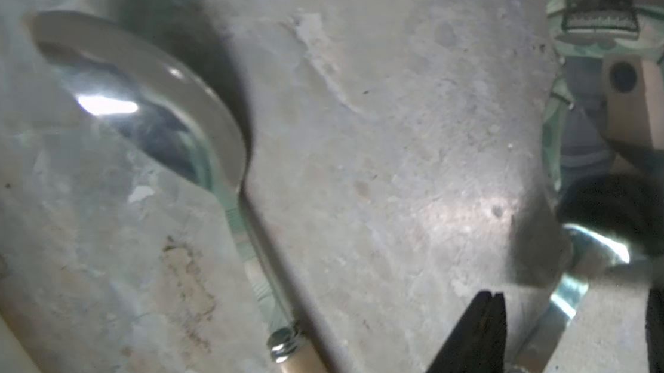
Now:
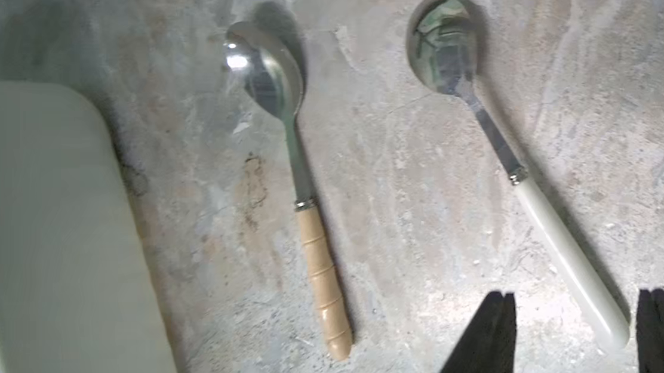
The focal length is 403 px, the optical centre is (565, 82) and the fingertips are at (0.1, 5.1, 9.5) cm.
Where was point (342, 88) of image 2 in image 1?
[328, 142]
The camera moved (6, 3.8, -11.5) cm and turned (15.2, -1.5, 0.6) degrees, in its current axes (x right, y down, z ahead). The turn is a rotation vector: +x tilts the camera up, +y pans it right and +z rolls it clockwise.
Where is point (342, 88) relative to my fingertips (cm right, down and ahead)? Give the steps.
Same point in image 1: (328, 142)
Lens distortion: small
Corrected for the turn = (328, 142) rotated by (-15.2, 1.5, -0.6) degrees = (325, 259)
Parallax in y = 259 - 88 = 171 px
Pixels from centre = 259 - 82 = 177 px
Depth = (focal length * move down - pixels from centre * move ahead) / parallax = (403 * 3.8 - 177 * (-11.5)) / 171 = (1531.4 - (-2035.5)) / 171 = 3566.9 / 171 = 20.9 cm
Right of the camera = (x - centre x) * depth / focal length = (342 - 565) * 20.9 / 403 = -11.6 cm
Down from the camera = (y - centre y) * depth / focal length = (88 - 82) * 20.9 / 403 = 0.3 cm
From the fingertips = (right, down, depth) - fingertips = (-11.6, 0.3, 20.9) - (0.1, 5.1, 9.5) = (-11.7, -4.8, 11.4) cm
Would closing now pinch that exact spot? no
